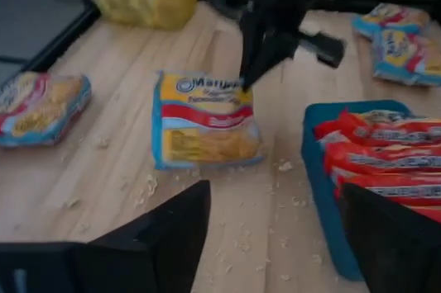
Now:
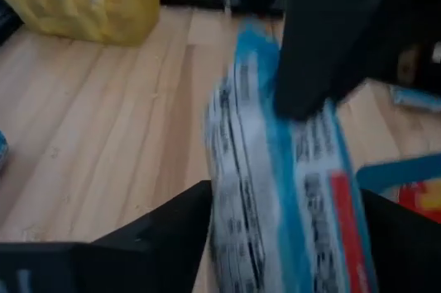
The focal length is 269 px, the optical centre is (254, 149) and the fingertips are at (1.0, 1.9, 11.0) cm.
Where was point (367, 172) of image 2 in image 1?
[317, 107]
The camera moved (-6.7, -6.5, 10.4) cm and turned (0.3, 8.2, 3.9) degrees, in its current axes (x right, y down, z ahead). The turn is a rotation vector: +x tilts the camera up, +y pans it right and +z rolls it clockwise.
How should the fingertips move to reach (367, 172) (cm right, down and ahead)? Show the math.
Same point in image 1: (317, 107)
Lens distortion: small
With the camera's turn undone = (317, 107) rotated by (-0.3, -8.2, -3.9) degrees = (275, 107)
Disparity in x = 275 - 367 = -92 px
Pixels from centre = 275 - 254 = 21 px
Depth = (focal length · move right - pixels from centre · move ahead) / disparity = (269 · (-6.7) - 21 · 10.4) / (-92) = (-1802.3 - 218.4) / (-92) = -2020.7 / (-92) = 22.0 cm
Right of the camera = (x - centre x) · depth / focal length = (367 - 254) · 22.0 / 269 = 9.2 cm
Down from the camera = (y - centre y) · depth / focal length = (172 - 149) · 22.0 / 269 = 1.9 cm
Offset = (right, down, depth) - fingertips = (9.2, 1.9, 22.0) - (1.0, 1.9, 11.0) = (8.2, 0.0, 11.0) cm
Between the fingers? no
